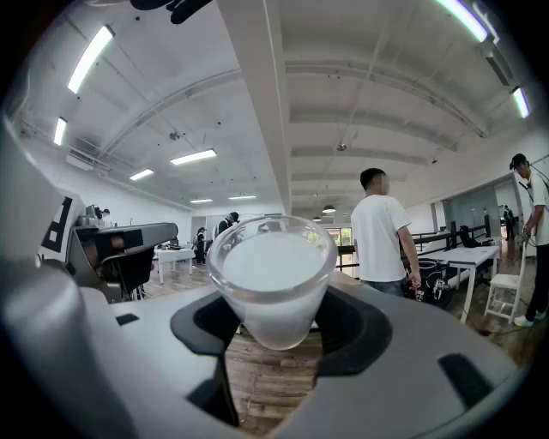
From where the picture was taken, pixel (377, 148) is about 323 cm away.
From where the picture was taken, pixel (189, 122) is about 221 cm away.
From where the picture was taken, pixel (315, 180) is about 511 cm away.
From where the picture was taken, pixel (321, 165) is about 437 cm away.
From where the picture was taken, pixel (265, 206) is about 640 cm away.
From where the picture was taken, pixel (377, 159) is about 359 cm away.
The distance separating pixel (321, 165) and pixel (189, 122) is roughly 420 cm.
